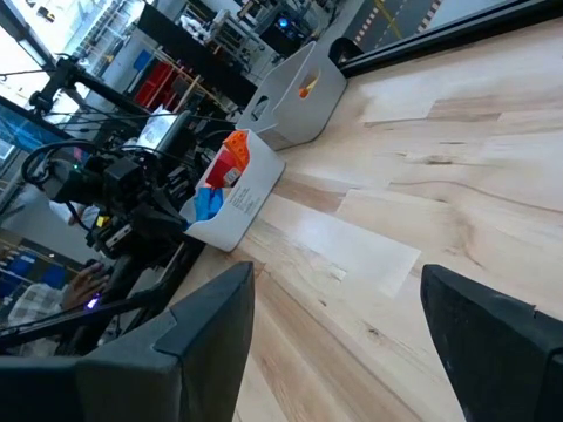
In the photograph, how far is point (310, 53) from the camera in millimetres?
568

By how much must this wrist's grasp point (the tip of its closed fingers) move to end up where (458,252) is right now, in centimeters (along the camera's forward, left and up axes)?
(15.3, -10.8, -1.0)

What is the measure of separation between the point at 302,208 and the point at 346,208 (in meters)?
0.099

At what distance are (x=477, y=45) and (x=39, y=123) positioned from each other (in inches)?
38.80

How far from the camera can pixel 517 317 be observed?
6.9cm

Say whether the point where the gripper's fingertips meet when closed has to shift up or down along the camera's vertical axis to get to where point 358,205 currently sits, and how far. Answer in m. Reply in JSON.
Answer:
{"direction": "up", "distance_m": 0.025}

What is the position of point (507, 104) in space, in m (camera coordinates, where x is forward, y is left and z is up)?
(0.297, -0.184, 0.086)

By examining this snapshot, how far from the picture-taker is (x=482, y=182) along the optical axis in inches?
10.88

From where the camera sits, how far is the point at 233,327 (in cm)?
8.4

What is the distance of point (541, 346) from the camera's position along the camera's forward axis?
5.8cm

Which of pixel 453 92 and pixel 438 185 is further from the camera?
pixel 453 92

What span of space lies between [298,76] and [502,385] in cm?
54.3

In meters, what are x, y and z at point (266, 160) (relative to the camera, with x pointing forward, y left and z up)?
(0.614, 0.022, 0.082)

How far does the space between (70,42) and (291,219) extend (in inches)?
176.32

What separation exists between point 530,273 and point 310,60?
452mm

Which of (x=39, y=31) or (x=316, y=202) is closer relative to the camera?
(x=316, y=202)

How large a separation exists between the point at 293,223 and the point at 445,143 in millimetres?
222

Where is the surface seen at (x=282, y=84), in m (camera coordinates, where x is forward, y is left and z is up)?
(0.738, -0.002, 0.244)

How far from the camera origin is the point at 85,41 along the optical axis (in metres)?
4.076

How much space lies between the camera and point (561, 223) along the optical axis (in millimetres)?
212

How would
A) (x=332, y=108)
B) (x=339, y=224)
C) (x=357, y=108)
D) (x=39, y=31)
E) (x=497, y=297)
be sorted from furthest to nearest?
(x=39, y=31), (x=332, y=108), (x=357, y=108), (x=339, y=224), (x=497, y=297)

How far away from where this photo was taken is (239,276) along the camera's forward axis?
9.5 cm

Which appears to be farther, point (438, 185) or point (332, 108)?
point (332, 108)

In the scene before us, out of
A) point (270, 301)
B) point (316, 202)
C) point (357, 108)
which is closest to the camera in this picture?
point (270, 301)

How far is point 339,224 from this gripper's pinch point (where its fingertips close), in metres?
0.301

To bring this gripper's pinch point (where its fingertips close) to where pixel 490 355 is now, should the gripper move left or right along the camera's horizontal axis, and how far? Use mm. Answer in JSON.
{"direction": "right", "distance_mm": 23}

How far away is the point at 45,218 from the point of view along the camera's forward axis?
168.54 inches
